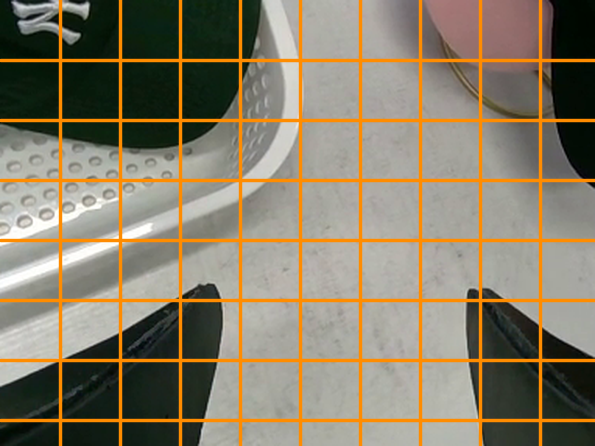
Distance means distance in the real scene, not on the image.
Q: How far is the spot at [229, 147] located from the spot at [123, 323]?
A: That's roughly 12.4 centimetres.
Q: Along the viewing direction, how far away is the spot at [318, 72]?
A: The camera is 44.3 centimetres from the spot at [318, 72].
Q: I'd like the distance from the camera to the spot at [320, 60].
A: Maybe 44.5 centimetres.
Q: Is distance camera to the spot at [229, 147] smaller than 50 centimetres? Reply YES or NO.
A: YES.
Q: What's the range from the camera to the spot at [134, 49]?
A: I'd say 32.1 centimetres.
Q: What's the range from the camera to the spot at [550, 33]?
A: Around 38.2 centimetres.
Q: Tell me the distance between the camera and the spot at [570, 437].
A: Depth: 7.3 centimetres.
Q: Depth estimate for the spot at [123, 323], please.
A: 37.3 centimetres, roughly.
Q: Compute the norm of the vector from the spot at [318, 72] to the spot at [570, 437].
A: That's roughly 39.5 centimetres.
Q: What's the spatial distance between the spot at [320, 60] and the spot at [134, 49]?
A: ~16.2 centimetres
